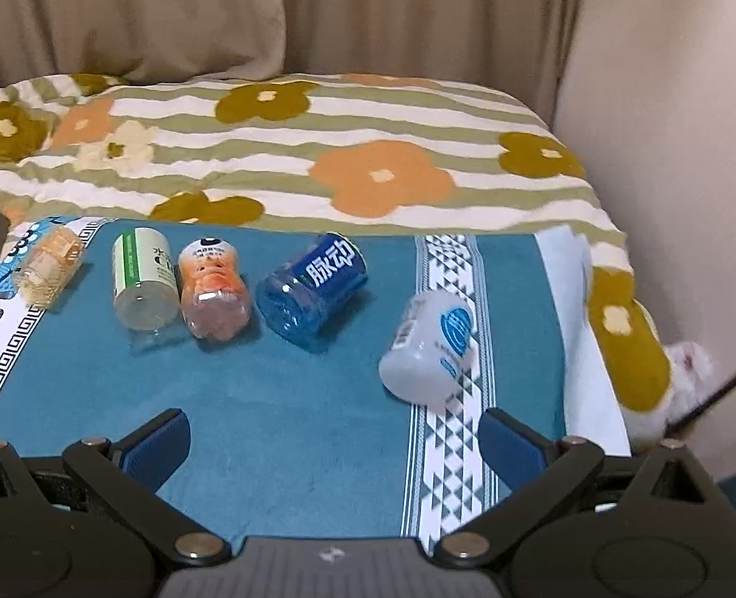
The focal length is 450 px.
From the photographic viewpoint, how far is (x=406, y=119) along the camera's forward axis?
41.67 inches

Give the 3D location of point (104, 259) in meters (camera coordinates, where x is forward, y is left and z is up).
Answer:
(0.456, 0.300, 0.047)

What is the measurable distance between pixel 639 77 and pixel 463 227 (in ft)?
2.014

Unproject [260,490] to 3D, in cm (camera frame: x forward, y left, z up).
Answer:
(30.0, 7.6, -13.9)

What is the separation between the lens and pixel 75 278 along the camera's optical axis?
17.12 inches

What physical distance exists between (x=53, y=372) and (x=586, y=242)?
0.560 metres

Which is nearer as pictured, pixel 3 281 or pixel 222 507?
pixel 222 507

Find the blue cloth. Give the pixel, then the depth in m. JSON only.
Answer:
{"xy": [299, 419], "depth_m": 0.343}

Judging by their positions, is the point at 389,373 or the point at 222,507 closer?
the point at 222,507

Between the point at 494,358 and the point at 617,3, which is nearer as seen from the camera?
the point at 494,358

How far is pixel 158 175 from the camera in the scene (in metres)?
0.911

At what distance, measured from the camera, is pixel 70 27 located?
1.129 meters

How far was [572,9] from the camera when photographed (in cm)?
105.5

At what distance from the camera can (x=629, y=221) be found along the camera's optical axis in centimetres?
94.8

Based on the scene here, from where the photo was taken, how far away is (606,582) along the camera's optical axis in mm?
44

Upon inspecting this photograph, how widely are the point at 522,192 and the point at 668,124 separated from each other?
14.95 inches

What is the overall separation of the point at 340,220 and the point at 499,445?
2.320ft

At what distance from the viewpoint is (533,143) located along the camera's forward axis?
1.019 meters

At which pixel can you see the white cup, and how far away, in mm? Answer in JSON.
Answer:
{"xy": [424, 346], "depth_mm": 322}
